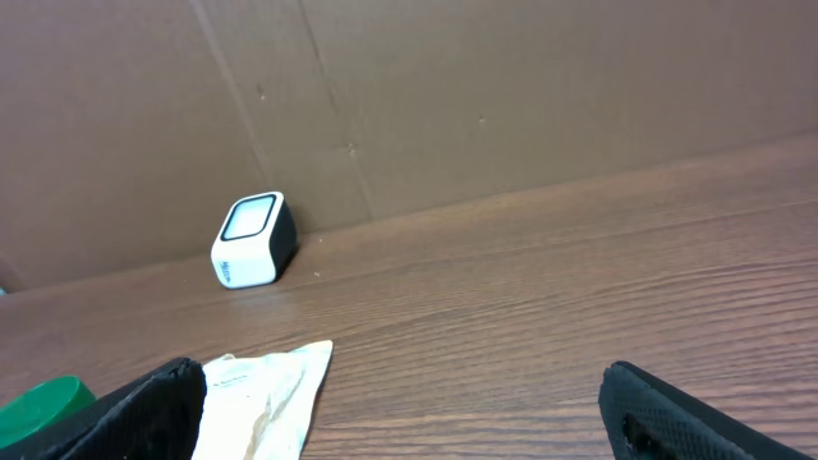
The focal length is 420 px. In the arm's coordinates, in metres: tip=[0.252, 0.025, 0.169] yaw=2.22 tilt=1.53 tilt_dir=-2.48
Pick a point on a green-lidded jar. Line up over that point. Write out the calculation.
Green-lidded jar: at (60, 395)
Spot straight below the gripper: below the image
Offset right in the image ~ -0.290 m
Offset up in the image ~ 0.142 m
Image right, in the arm's axes = (cos(yaw), sin(yaw)) = (cos(2.22), sin(2.22)) = (-0.605, 0.797)
Image up, in the arm's axes = (-sin(yaw), cos(yaw)) = (-0.797, -0.605)
Move = offset right * image right + offset up * image up = -0.290 * (-0.605, 0.797) + 0.142 * (-0.797, -0.605) = (0.062, -0.317) m
New position = tip + move = (0.252, 0.025) + (0.062, -0.317) = (0.314, -0.292) m
Distance to move = sqrt(0.062**2 + (-0.317)**2) = 0.323 m
Lined up before moving (within 0.02 m)? 0.323 >= 0.02, so no
